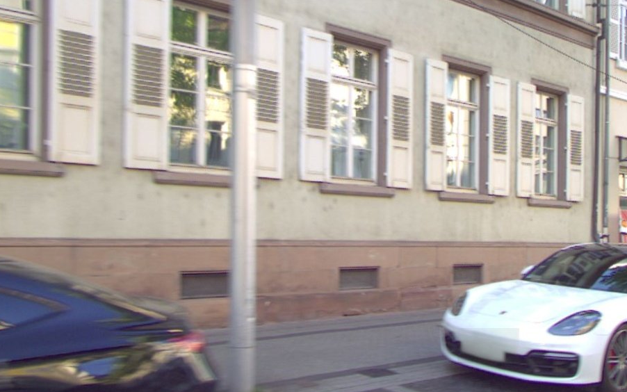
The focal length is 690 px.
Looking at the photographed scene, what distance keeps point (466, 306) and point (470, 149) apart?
7.29 m

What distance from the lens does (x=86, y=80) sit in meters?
8.83

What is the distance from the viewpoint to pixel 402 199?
12309 millimetres

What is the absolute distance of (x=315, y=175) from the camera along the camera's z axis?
11.1m

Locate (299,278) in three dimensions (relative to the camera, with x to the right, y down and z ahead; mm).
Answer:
(-202, 1239, 10749)

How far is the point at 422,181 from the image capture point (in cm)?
1265

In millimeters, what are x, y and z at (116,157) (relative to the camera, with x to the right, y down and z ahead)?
(-2565, -475, 9089)

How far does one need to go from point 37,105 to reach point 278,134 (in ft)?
11.4

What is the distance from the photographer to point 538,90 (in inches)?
592

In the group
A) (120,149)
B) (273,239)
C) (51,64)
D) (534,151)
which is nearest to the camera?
(51,64)

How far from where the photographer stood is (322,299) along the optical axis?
35.9 feet

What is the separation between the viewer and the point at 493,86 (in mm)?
13974

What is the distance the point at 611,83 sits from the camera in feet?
54.7

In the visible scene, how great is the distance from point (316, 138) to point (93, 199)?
3.74 m

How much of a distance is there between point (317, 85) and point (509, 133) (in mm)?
5035

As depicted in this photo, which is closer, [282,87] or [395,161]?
[282,87]

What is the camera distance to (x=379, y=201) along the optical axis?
1200 cm

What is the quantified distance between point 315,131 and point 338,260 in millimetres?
2035

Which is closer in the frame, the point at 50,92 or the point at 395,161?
the point at 50,92

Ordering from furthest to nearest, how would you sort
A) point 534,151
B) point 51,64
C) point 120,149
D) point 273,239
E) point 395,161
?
point 534,151
point 395,161
point 273,239
point 120,149
point 51,64

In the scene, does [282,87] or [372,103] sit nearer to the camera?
[282,87]

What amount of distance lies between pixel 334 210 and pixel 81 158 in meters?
4.21

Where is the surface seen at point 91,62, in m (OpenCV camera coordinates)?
(-2.81, -1.61, 8.90)
